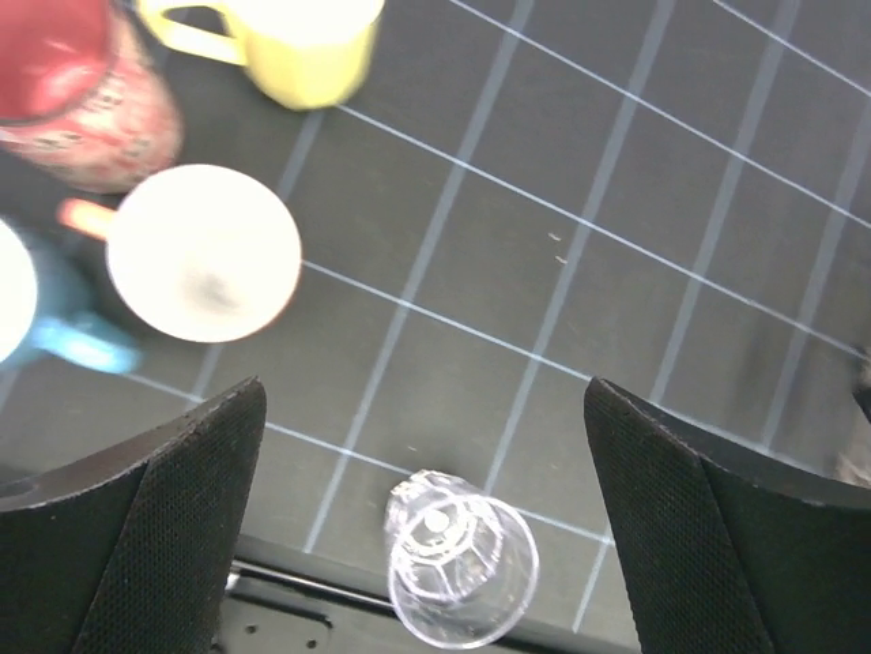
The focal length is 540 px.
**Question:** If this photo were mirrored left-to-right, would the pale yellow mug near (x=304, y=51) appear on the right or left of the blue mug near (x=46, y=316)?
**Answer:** left

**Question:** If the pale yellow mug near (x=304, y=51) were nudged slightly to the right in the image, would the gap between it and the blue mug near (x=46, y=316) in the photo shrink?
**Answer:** no

